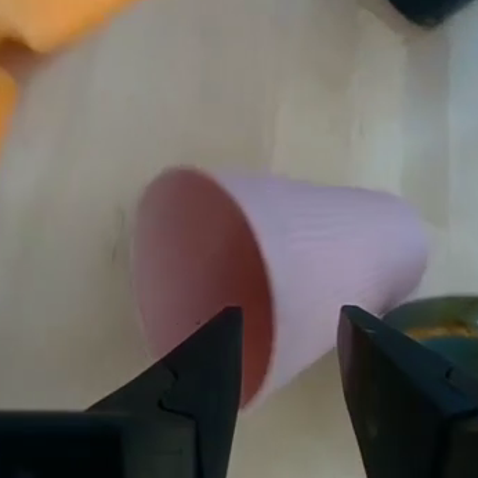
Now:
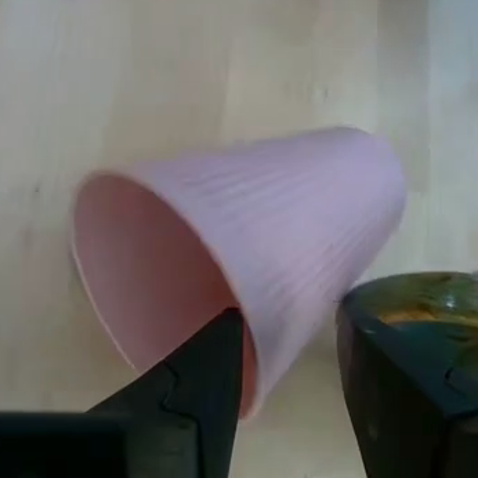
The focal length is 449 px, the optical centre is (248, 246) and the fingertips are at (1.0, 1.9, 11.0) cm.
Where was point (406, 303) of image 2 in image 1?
[446, 320]
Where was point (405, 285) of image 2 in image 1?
[444, 305]
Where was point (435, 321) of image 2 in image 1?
[469, 336]
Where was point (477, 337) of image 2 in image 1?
out of view
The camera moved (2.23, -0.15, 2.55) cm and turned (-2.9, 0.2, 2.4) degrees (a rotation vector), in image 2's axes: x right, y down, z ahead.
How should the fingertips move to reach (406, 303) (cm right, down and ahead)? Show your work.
Match in image 1: (446, 320)
Lens distortion: small
Corrected for the turn = (446, 320) rotated by (2.9, -0.2, -2.4) degrees = (445, 289)
Parallax in x = 445 - 406 = 39 px
Pixels from centre = 445 - 248 = 197 px
Depth = (focal length * move right - pixels from centre * move ahead) / parallax = (449 * 2.23 - 197 * 2.55) / 39 = (1001.27 - 502.35) / 39 = 498.92 / 39 = 12.8 cm
Right of the camera = (x - centre x) * depth / focal length = (406 - 248) * 12.8 / 449 = 4.5 cm
Down from the camera = (y - centre y) * depth / focal length = (303 - 246) * 12.8 / 449 = 1.6 cm
Offset = (right, down, depth) - fingertips = (4.5, 1.6, 12.8) - (1.0, 1.9, 11.0) = (3.5, -0.3, 1.8) cm
Is that point where the fingertips would close? no
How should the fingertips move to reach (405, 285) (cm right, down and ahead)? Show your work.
Match in image 1: (444, 305)
Lens distortion: small
Corrected for the turn = (444, 305) rotated by (2.9, -0.2, -2.4) degrees = (443, 274)
Parallax in x = 443 - 405 = 38 px
Pixels from centre = 443 - 248 = 195 px
Depth = (focal length * move right - pixels from centre * move ahead) / parallax = (449 * 2.23 - 195 * 2.55) / 38 = (1001.27 - 497.25) / 38 = 504.02 / 38 = 13.3 cm
Right of the camera = (x - centre x) * depth / focal length = (405 - 248) * 13.3 / 449 = 4.7 cm
Down from the camera = (y - centre y) * depth / focal length = (285 - 246) * 13.3 / 449 = 1.2 cm
Offset = (right, down, depth) - fingertips = (4.7, 1.2, 13.3) - (1.0, 1.9, 11.0) = (3.7, -0.7, 2.3) cm
Is that point where the fingertips would close? no
